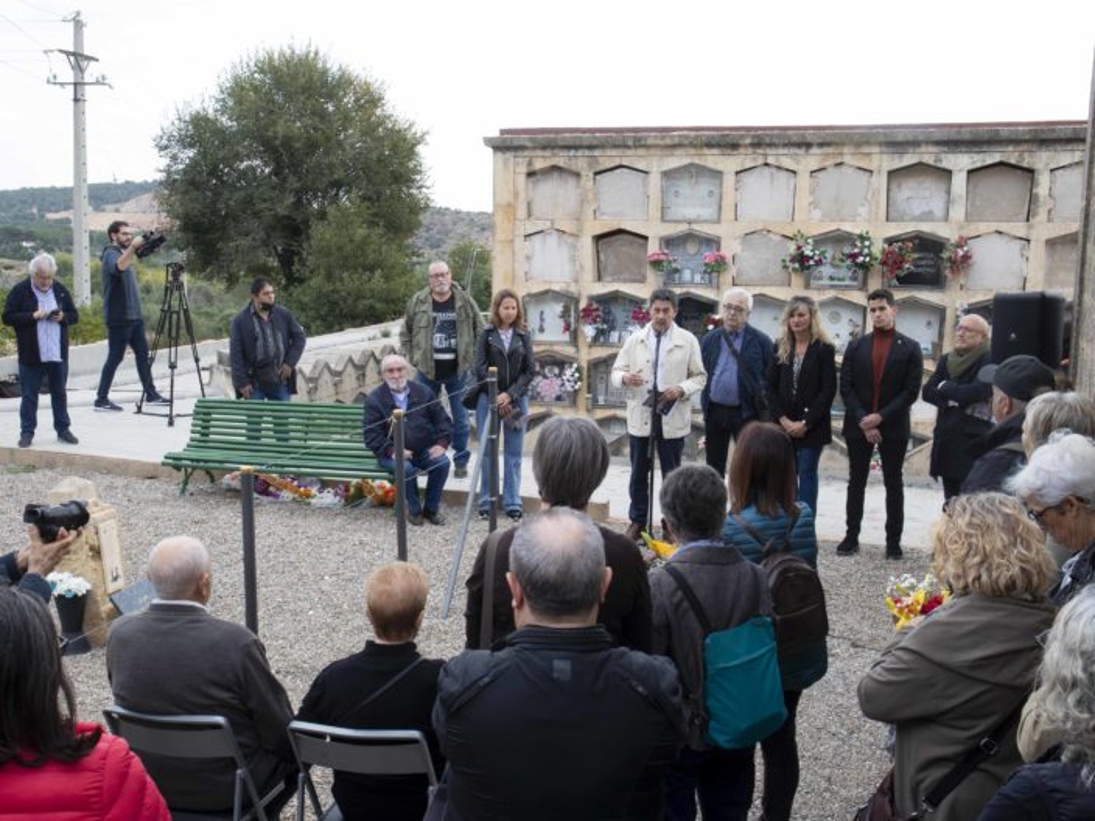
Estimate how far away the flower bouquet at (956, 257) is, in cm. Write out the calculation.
Endpoints: (960, 236), (960, 278)
Actual size ≈ 36.1 cm
Apparent size = 278 - 236 = 42 px
Focal length ≈ 1260 px
Depth = focal length * actual size / apparent size = 1260 * 36.1 / 42 = 1083.0 cm
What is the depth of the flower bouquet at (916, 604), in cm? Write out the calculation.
Endpoints: (892, 622), (948, 591)
Actual size ≈ 25.4 cm
Apparent size = sqrt((948 - 892)^2 + (622 - 591)^2) = 64 px
Depth = focal length * actual size / apparent size = 1260 * 25.4 / 64 = 500.1 cm
